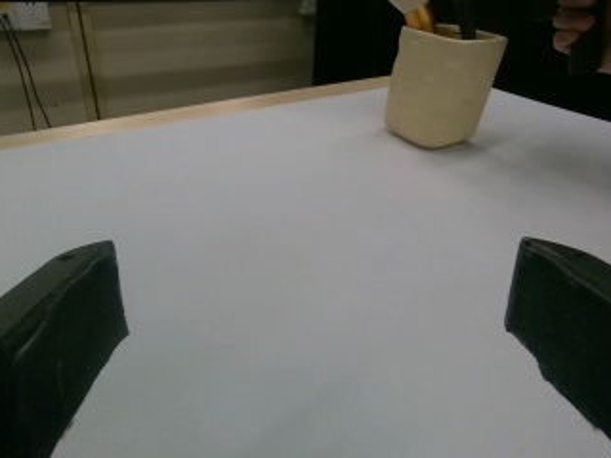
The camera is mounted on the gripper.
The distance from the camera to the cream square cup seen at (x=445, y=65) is 38.0 cm.
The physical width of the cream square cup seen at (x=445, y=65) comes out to 9.6 cm.
